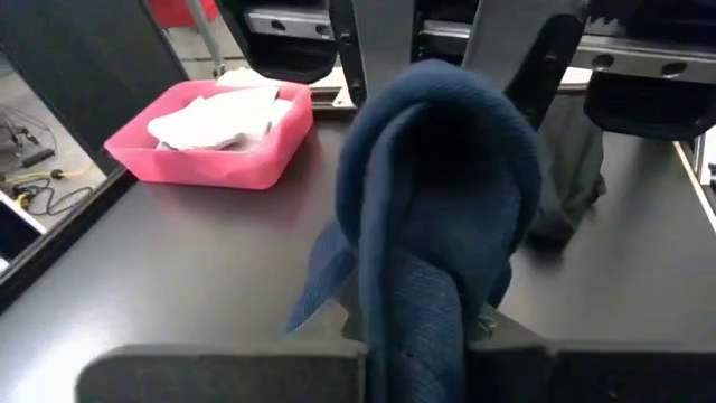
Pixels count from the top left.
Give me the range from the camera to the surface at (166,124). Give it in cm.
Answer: About 46.2 centimeters
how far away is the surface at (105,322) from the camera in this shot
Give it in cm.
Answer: About 37.2 centimeters
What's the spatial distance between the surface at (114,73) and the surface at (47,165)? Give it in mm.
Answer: About 1481 millimeters
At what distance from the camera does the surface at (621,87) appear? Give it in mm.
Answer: About 137 millimeters
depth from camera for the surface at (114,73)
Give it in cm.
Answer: About 147.8 centimeters
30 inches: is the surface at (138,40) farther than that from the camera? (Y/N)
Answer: Y
